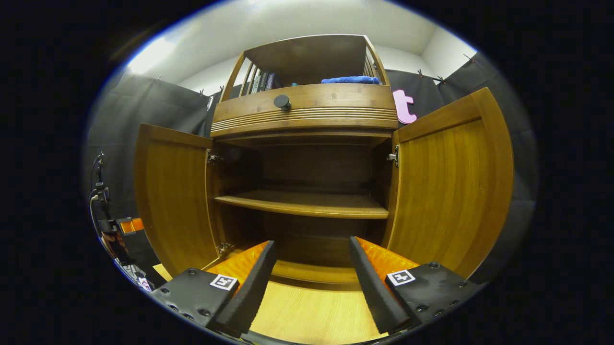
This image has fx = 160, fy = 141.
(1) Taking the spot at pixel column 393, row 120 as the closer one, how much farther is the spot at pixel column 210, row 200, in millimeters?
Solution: 134
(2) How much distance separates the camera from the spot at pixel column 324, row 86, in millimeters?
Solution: 358
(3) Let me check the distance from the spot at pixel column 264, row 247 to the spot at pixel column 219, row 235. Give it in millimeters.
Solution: 489
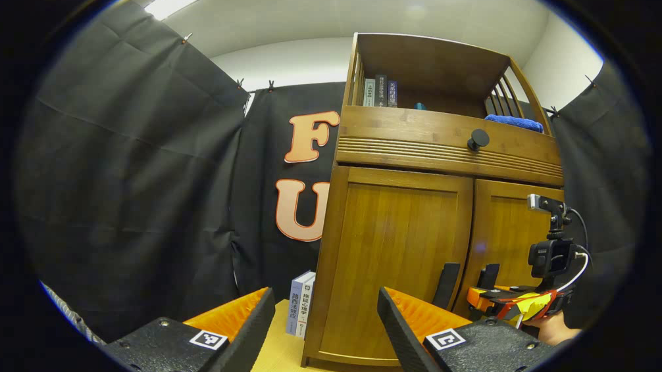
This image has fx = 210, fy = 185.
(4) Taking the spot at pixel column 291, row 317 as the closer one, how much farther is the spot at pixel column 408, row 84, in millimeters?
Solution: 243
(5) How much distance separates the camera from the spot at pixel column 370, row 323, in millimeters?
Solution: 323
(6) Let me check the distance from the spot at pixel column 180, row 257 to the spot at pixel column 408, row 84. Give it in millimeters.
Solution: 1265
